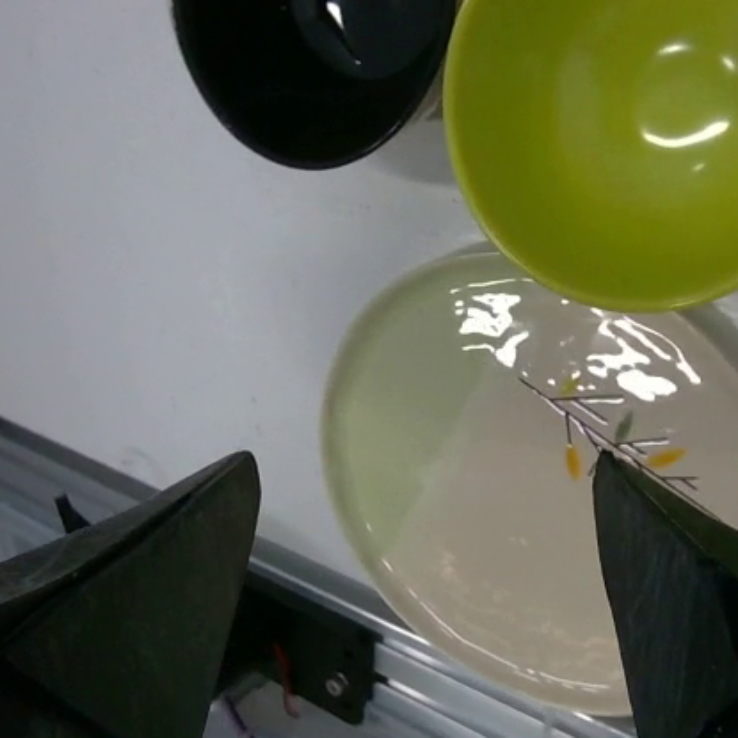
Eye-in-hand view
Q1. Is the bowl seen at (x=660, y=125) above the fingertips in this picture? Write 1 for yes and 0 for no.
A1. 1

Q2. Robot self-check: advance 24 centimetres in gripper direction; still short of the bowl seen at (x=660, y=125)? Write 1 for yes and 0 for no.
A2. 0

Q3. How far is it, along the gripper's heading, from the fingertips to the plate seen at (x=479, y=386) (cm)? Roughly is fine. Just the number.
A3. 11

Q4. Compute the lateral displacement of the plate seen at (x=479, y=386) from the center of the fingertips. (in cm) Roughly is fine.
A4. 2 right

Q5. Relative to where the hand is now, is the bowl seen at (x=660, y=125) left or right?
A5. right

